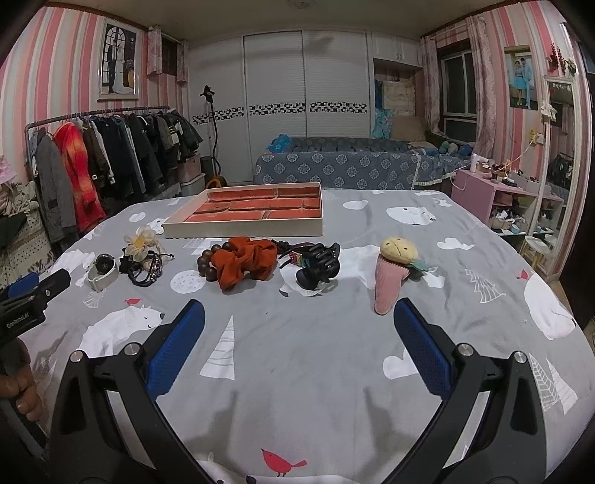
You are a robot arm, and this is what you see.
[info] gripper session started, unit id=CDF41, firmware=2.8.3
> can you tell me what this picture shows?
a gripper is held over a grey patterned cloth with hair accessories and a divided tray on it, in a bedroom with pink striped walls.
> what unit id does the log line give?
unit id CDF41
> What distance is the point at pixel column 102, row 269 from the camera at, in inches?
12.3 inches
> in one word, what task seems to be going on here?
sorting
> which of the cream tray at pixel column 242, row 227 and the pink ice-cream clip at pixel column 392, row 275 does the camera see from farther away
The cream tray
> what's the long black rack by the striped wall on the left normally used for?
it's used for hanging up clothes.
